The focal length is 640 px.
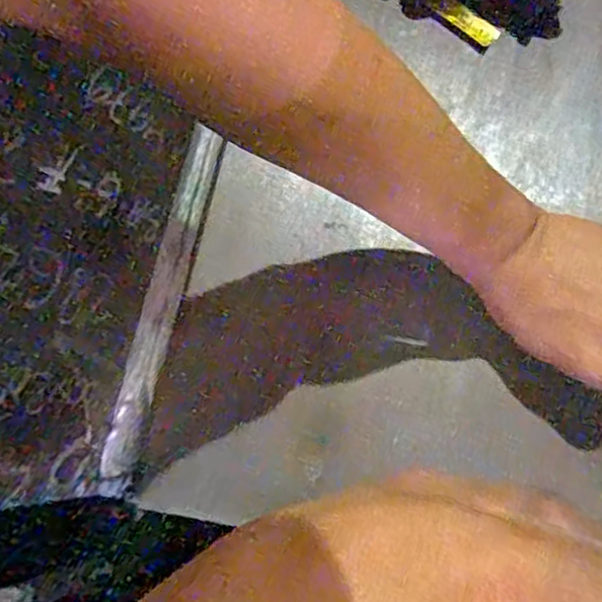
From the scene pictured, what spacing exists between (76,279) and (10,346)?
2.04 inches

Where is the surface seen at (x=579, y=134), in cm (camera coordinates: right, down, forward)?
(20.0, -11.9, 42.4)

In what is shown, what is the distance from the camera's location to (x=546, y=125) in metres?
0.431

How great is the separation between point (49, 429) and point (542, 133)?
361 mm

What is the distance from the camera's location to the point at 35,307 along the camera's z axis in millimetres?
360

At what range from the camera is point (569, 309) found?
30.8 centimetres

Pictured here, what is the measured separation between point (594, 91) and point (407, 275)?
0.191 metres

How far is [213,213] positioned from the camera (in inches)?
18.72

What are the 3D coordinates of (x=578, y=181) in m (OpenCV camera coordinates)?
(0.195, -0.083, 0.419)

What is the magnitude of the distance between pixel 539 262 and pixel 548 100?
0.600 feet

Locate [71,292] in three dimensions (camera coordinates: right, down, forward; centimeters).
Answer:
(-12.1, -0.7, 38.2)

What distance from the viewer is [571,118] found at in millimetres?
428

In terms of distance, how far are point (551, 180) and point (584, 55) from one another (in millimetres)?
100

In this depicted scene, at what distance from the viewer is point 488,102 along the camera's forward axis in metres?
0.443

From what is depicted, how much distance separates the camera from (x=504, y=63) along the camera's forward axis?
443 mm

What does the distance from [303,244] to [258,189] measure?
0.053m

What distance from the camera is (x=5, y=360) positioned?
0.347 meters

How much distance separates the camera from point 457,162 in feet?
0.965
